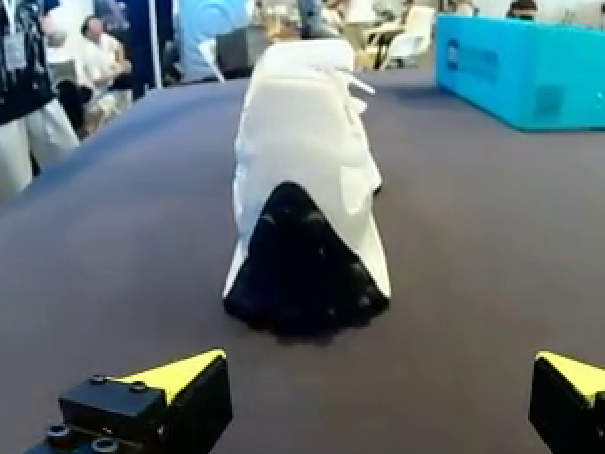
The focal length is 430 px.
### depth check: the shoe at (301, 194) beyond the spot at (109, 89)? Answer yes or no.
no

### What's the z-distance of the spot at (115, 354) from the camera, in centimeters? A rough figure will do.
21

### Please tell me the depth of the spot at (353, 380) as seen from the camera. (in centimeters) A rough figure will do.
18

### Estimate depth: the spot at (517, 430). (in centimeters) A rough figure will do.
14

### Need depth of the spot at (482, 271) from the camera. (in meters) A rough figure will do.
0.24

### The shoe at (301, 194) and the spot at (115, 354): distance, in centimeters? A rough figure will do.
13

